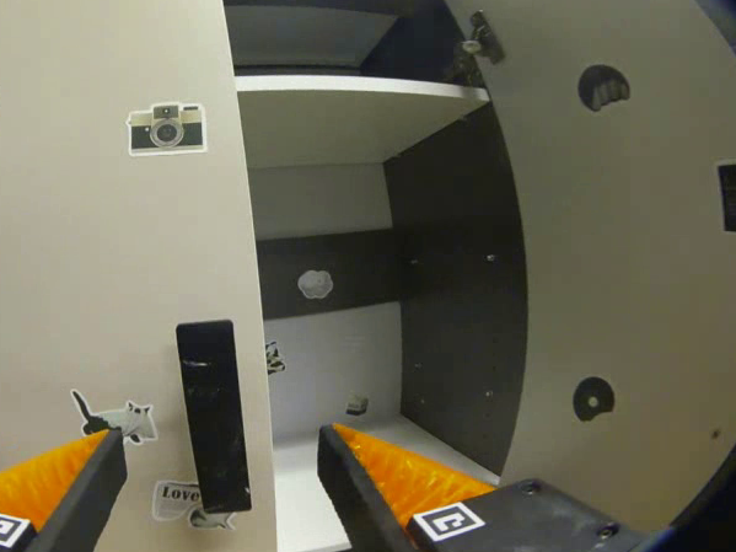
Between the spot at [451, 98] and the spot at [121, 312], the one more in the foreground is the spot at [121, 312].
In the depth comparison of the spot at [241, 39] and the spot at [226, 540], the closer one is the spot at [226, 540].
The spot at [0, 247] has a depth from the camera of 17 centimetres.
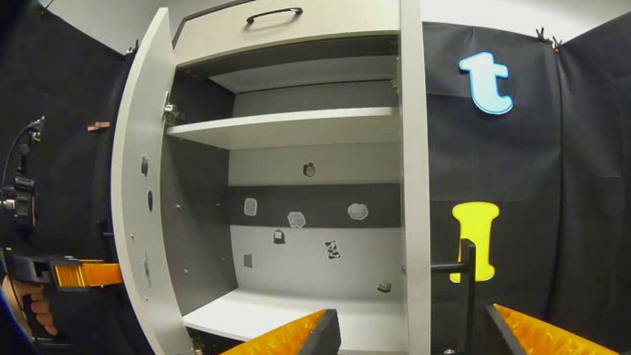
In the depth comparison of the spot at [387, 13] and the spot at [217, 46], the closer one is the spot at [387, 13].
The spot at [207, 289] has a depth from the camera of 57 centimetres.
